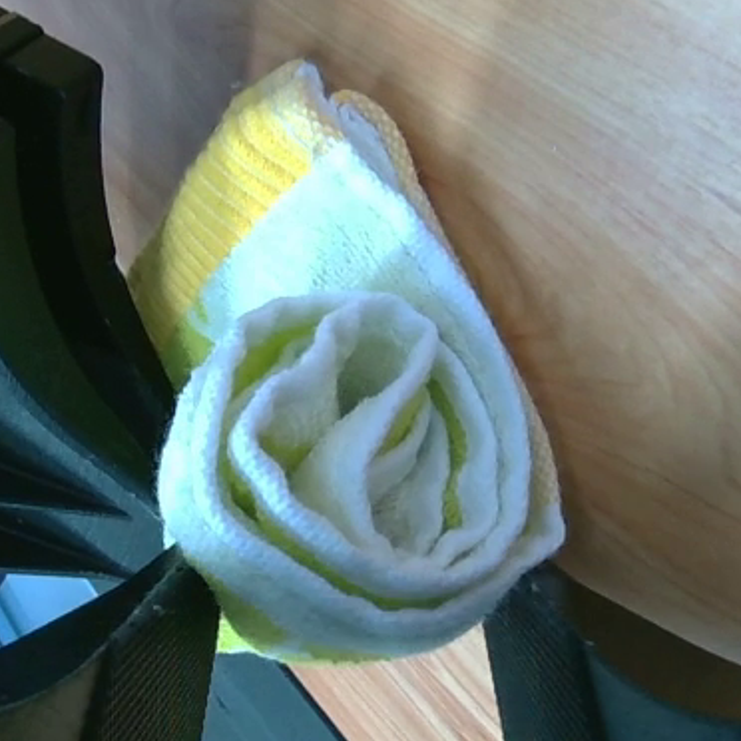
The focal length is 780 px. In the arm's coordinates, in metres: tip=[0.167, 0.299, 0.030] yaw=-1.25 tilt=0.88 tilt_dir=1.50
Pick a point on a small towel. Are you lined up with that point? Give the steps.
Small towel: at (359, 496)
Where the gripper would land if it went straight down: (423, 507)
Gap right in the image ≈ 0.021 m, ignoring height (the point only appears left of the landing spot because of the viewpoint)
Gap up in the image ≈ 0.032 m
Image right, in the arm's axes = (cos(yaw), sin(yaw)) = (cos(-1.25), sin(-1.25)) = (0.315, -0.949)
Image up, in the arm's axes = (-sin(yaw), cos(yaw)) = (0.949, 0.315)
Move = gap right × image right + gap up × image up = 0.021 × (0.315, -0.949) + 0.032 × (0.949, 0.315) = (0.037, -0.010) m
Target = tip + move = (0.167, 0.299) + (0.037, -0.010) = (0.204, 0.289) m
Distance to move = √(0.037² + (-0.010)²) = 0.038 m
Lined up (within 0.02 m)? 0.038 ≥ 0.02, so no
